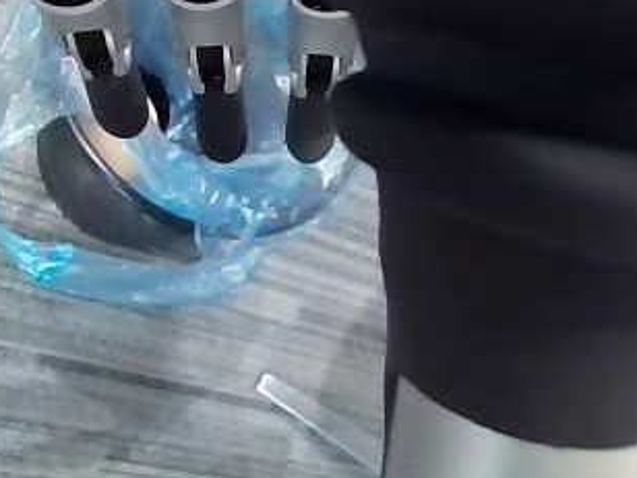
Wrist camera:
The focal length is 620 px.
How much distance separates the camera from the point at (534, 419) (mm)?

69 mm

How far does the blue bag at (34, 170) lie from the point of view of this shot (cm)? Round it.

57 cm

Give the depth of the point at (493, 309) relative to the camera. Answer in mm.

64 mm

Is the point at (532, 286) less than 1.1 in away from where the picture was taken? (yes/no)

no

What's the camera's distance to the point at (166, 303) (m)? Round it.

0.39 m

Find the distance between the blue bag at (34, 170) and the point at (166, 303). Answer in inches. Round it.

10 in

